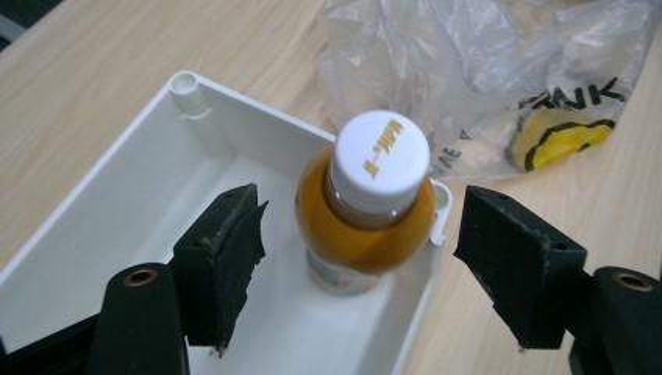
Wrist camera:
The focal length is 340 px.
(1) How wide does the hand have to open to take the white cap at (380, 161)? Report lengths in millimetres.
Solution: about 28 mm
